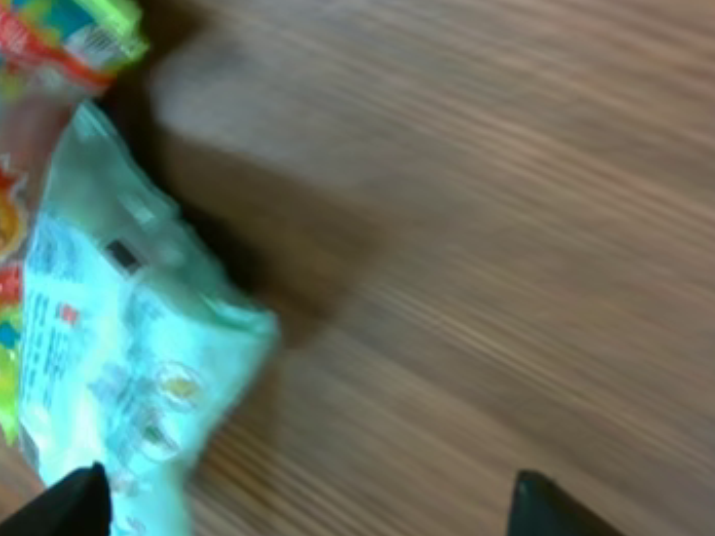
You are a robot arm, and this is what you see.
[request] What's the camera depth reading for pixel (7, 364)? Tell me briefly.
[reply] Pixel (7, 364) appears at a camera distance of 197 millimeters.
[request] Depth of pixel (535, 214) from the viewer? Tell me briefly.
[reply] Judging by eye, pixel (535, 214) is 132 millimeters from the camera.
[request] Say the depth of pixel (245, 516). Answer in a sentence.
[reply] In this image, the depth of pixel (245, 516) is roughly 207 millimeters.
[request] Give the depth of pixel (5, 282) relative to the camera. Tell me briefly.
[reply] The z-distance from the camera to pixel (5, 282) is 174 millimeters.
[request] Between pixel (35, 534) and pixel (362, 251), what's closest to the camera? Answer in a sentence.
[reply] Weighing pixel (35, 534) against pixel (362, 251) for camera distance, the nearer is pixel (35, 534).
